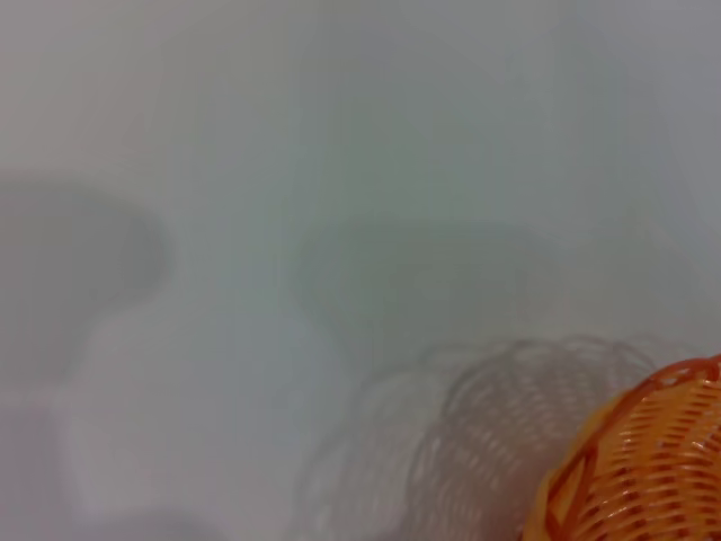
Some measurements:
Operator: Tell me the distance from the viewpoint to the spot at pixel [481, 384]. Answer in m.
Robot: Roughly 0.239 m
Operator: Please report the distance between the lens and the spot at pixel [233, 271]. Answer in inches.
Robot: Roughly 7.8 in
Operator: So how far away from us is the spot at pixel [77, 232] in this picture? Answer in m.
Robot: Roughly 0.177 m
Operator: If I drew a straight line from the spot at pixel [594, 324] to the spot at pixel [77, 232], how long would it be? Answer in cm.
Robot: Roughly 20.1 cm
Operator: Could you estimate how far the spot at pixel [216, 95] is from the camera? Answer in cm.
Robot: Roughly 21.0 cm
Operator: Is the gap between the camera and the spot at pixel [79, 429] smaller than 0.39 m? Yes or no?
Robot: Yes
